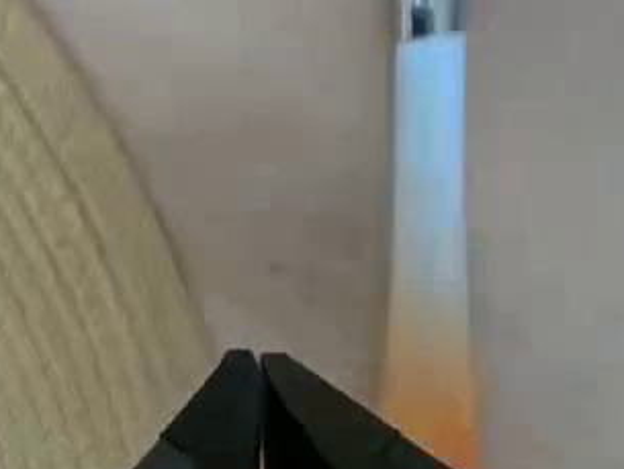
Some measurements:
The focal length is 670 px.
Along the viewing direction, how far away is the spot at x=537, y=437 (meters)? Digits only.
0.124

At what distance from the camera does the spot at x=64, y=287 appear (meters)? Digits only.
0.118

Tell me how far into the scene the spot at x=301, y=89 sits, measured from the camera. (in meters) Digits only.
0.113

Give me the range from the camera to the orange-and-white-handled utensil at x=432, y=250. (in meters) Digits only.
0.118

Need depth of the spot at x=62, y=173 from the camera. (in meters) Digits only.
0.114

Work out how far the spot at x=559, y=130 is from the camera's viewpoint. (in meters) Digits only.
0.114

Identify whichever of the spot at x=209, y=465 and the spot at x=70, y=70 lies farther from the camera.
spot at x=70, y=70

